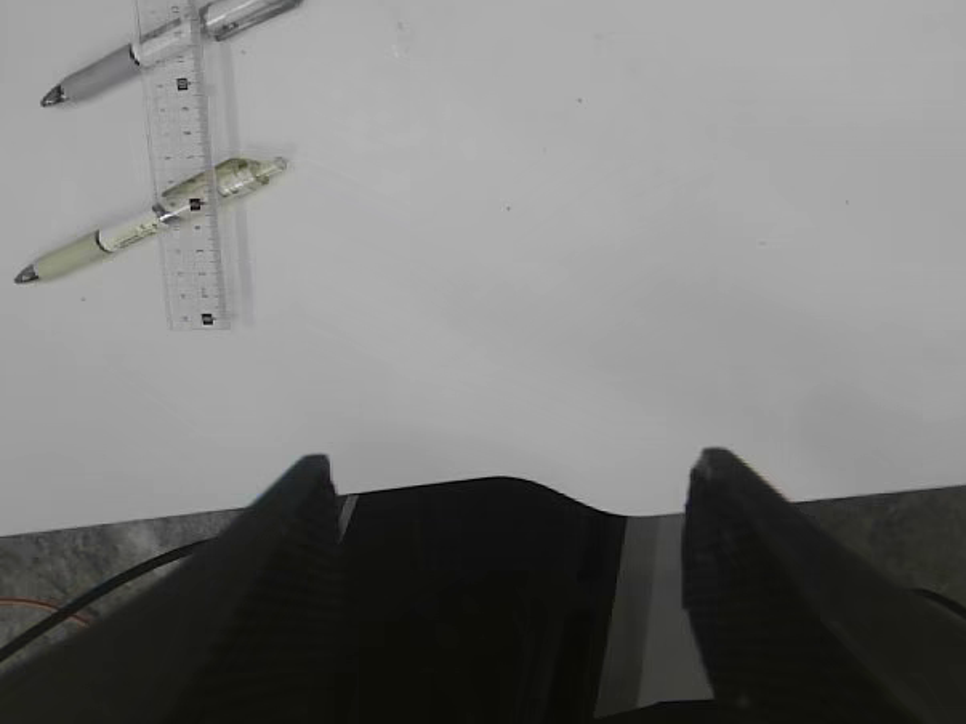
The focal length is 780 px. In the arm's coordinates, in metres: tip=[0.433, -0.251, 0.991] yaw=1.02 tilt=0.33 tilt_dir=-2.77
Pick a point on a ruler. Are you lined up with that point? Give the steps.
Ruler: at (197, 244)
Spot straight below the gripper: (630, 259)
Offset right in the picture ~ -0.187 m
Offset up in the picture ~ 0.000 m
Picture right, in the arm's axes = (cos(yaw), sin(yaw)) = (cos(1.02), sin(1.02)) = (0.523, 0.852)
Picture up, in the arm's axes = (-sin(yaw), cos(yaw)) = (-0.852, 0.523)
Move = offset right * picture right + offset up * picture up = -0.187 * (0.523, 0.852) + 0.000 * (-0.852, 0.523) = (-0.098, -0.159) m
Goal = tip + move = (0.433, -0.251) + (-0.098, -0.159) = (0.335, -0.410) m
Length of the move = sqrt((-0.098)**2 + (-0.159)**2) = 0.187 m
Lined up (within 0.02 m)? 0.187 >= 0.02, so no
